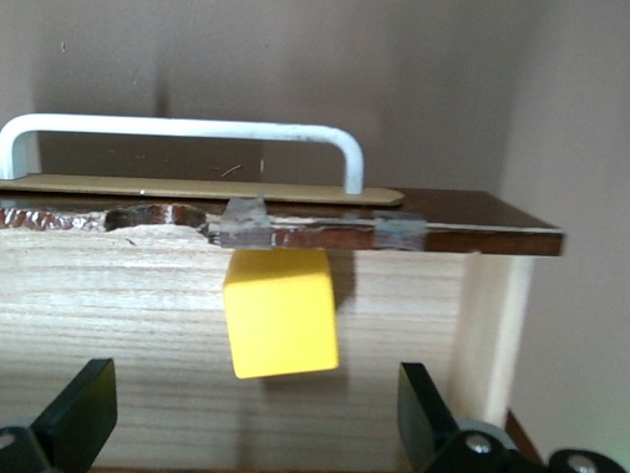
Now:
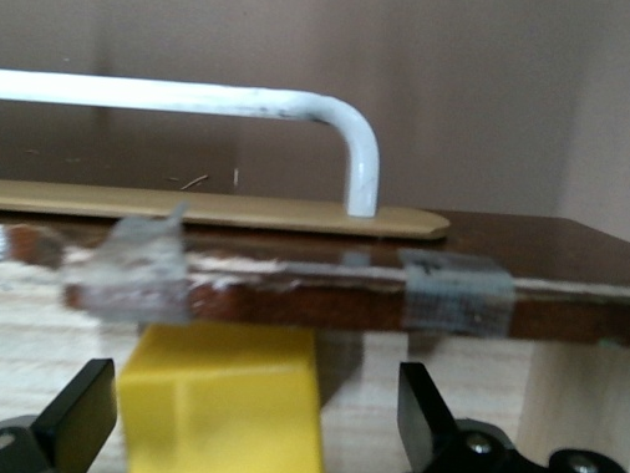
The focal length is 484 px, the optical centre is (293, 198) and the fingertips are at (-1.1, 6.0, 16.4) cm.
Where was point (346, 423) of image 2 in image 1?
[348, 324]
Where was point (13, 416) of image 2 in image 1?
[137, 325]
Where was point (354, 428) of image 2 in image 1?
[353, 327]
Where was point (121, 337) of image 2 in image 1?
[207, 273]
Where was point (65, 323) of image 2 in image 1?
[170, 265]
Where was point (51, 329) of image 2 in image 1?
[162, 269]
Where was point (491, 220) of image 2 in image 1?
[431, 193]
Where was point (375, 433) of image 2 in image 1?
[366, 329]
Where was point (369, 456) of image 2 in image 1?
[363, 344]
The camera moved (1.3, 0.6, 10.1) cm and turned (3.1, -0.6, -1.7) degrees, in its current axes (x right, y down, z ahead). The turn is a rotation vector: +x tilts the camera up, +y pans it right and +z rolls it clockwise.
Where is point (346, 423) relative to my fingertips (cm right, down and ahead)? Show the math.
In image 1: (348, 324)
Lens distortion: small
Corrected for the turn = (348, 324) rotated by (-3.1, 0.6, 1.7) degrees = (350, 354)
Parallax in y = 354 − 423 = -69 px
Pixels from centre = 354 − 198 = 156 px
Depth = (focal length × move down − pixels from centre × move ahead) ÷ parallax = (484 × 0.6 − 156 × 10.1) ÷ (-69) = (290.4 − 1575.6) ÷ (-69) = -1285.2 ÷ (-69) = 18.6 cm
Right of the camera = (x − centre x) × depth ÷ focal length = (346 − 293) × 18.6 ÷ 484 = 2.0 cm
Down from the camera = (y − centre y) × depth ÷ focal length = (423 − 198) × 18.6 ÷ 484 = 8.6 cm
From the fingertips = (right, down, depth) − fingertips = (2.0, 8.6, 18.6) − (-1.1, 6.0, 16.4) = (3.1, 2.6, 2.2) cm
Between the fingers? no
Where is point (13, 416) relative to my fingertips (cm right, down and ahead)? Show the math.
In image 1: (137, 325)
Lens distortion: small
Corrected for the turn = (137, 325) rotated by (-3.1, 0.6, 1.7) degrees = (136, 348)
Parallax in x = 136 − 13 = 123 px
Pixels from centre = 136 − 293 = -157 px
Depth = (focal length × move right − pixels from centre × move ahead) ÷ parallax = (484 × 1.3 − (-157) × 10.1) ÷ 123 = (629.2 − (-1585.7)) ÷ 123 = 2214.9 ÷ 123 = 18.0 cm
Right of the camera ≈ -10.6 cm
Down from the camera ≈ 8.2 cm
From the fingertips = (right, down, depth) − fingertips = (-10.6, 8.2, 18.0) − (-1.1, 6.0, 16.4) = (-9.5, 2.2, 1.6) cm
Between the fingers? no
